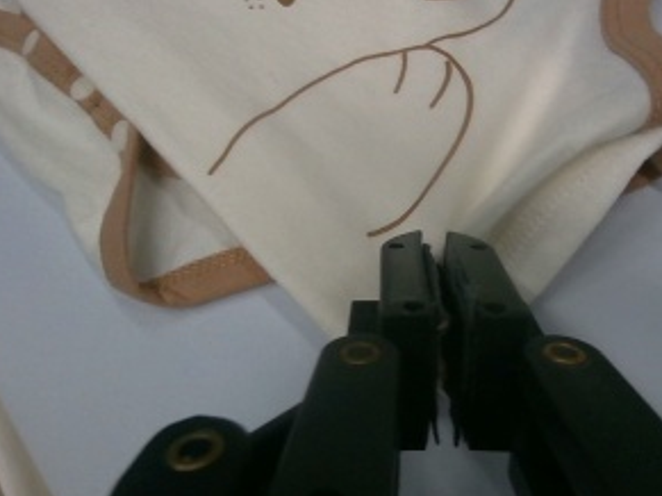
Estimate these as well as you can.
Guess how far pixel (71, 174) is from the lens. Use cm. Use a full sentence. The z-distance from the camera to pixel (71, 174) is 14.6 cm.
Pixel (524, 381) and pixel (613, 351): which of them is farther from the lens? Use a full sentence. Of pixel (524, 381) and pixel (613, 351), the one with the larger depth is pixel (613, 351).
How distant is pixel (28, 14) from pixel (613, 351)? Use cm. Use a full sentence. Pixel (613, 351) and pixel (28, 14) sit about 20.2 cm from each other.
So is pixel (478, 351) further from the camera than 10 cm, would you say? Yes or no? no
